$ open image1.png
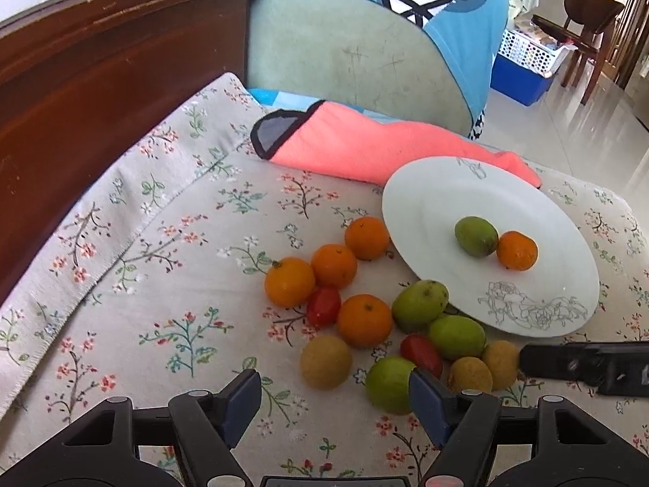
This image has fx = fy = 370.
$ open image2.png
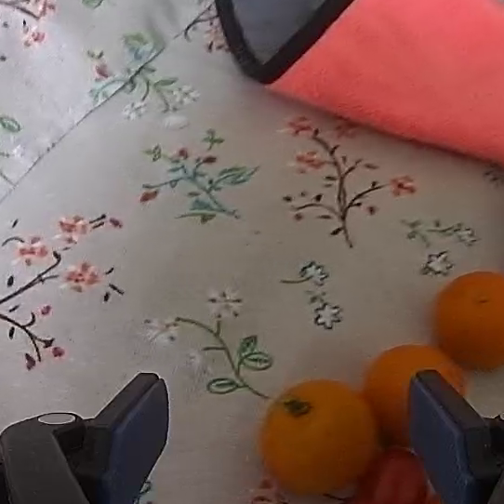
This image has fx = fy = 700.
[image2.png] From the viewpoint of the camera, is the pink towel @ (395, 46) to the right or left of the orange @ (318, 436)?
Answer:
right
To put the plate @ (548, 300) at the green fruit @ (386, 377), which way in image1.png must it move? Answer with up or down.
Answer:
down
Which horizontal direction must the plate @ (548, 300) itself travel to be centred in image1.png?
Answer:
left
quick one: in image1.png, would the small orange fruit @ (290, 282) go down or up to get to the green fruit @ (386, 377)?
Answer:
down
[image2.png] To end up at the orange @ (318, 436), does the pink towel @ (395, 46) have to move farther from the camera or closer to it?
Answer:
closer
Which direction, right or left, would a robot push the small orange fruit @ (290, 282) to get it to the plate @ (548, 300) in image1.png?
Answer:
right
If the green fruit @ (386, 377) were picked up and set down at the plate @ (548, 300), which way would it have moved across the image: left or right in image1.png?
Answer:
right
